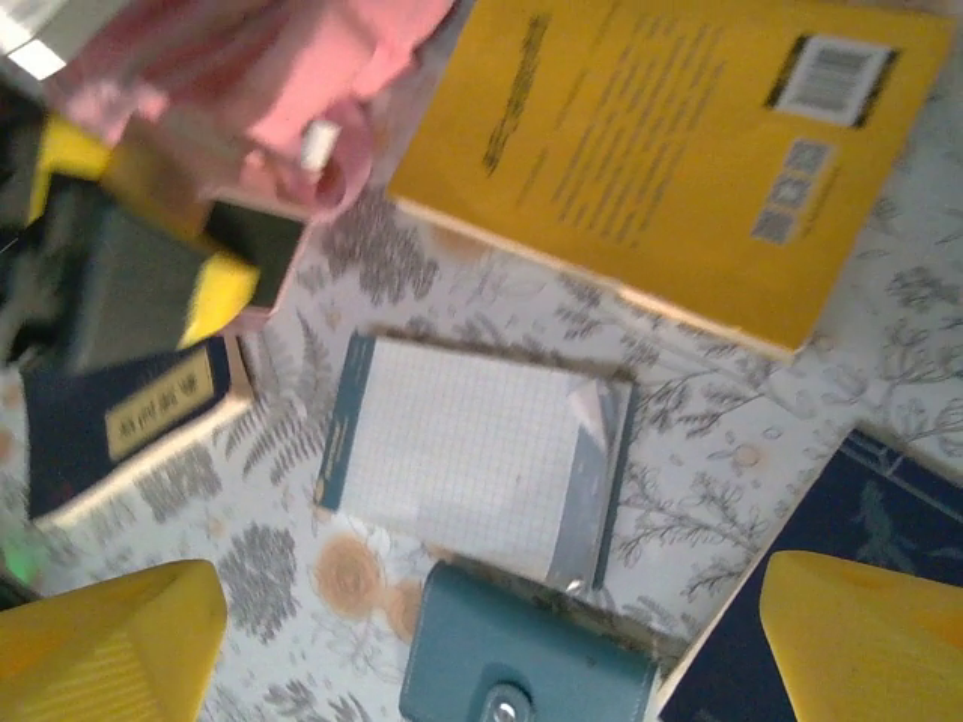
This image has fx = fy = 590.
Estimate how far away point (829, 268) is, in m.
0.222
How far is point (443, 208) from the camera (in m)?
0.289
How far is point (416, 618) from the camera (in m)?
0.286
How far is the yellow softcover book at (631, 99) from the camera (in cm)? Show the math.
True span ≈ 20.9 cm
Opposite edges: (461, 33), (876, 195)
Span in pixels = √((876 − 461)² + (195 − 33)²) = 445 px
Depth = focal length × true span ÷ span in pixels = 590 × 20.9 ÷ 445 = 27.7 cm
